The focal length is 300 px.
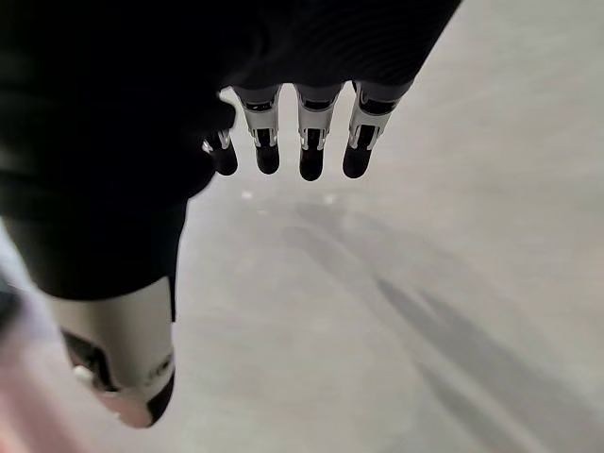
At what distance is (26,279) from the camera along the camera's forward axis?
244 mm

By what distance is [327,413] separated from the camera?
0.212m

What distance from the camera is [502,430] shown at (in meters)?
0.202

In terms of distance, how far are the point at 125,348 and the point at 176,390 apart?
0.178m

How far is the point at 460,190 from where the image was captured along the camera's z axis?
0.224 metres

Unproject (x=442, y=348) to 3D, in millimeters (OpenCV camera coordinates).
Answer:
(109, 77, 211)

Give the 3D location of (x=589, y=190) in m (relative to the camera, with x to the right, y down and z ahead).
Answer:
(0.220, -0.037, 0.217)

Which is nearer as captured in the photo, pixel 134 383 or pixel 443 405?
pixel 134 383

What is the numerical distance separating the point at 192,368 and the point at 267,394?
5.9cm

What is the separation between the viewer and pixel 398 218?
22.6 centimetres

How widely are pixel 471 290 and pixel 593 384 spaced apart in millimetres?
102

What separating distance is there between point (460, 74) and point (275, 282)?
0.719ft

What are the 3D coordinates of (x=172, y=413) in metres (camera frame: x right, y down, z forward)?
(-0.085, 0.128, 0.220)

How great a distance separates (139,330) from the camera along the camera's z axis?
0.072 meters

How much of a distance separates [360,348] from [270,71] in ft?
0.630

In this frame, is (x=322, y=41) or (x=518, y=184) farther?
(x=518, y=184)

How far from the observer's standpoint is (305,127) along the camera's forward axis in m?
0.150

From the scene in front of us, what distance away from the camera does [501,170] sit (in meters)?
0.224

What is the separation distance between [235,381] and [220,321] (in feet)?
0.147

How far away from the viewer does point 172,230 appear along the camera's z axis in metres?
0.062
